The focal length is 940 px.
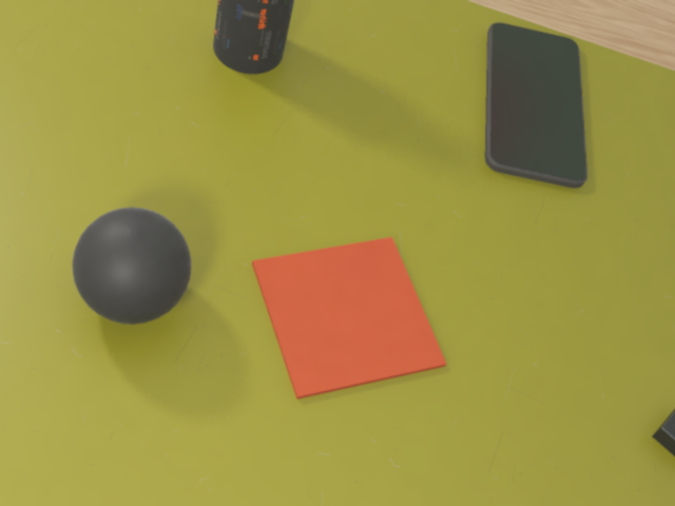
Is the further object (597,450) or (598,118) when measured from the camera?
(598,118)

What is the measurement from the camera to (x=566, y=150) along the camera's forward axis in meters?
0.690

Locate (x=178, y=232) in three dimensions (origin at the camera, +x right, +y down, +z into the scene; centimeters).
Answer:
(-9.0, -1.2, 52.8)

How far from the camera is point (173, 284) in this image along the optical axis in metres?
0.515

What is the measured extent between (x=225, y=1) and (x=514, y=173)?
236mm

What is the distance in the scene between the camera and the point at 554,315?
0.613 metres

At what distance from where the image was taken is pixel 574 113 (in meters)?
0.714

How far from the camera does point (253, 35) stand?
2.138ft

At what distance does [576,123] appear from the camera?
70.8 cm

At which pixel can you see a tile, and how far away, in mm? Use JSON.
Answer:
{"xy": [346, 316], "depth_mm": 577}

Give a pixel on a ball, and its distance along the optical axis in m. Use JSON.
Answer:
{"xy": [132, 266], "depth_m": 0.500}

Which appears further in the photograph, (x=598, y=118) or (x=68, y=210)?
(x=598, y=118)

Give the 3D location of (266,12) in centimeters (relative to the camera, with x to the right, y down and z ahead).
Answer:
(-4.8, -16.4, 63.6)

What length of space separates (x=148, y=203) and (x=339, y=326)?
0.147 meters

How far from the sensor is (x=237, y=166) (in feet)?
2.073

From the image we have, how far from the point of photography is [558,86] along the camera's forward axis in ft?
2.386

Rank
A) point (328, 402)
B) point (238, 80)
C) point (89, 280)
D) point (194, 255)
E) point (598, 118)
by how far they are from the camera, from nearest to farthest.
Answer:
1. point (89, 280)
2. point (328, 402)
3. point (194, 255)
4. point (238, 80)
5. point (598, 118)

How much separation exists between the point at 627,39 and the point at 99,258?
183.2cm

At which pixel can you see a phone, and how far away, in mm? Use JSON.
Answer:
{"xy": [535, 106], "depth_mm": 709}

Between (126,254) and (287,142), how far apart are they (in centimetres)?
18.8
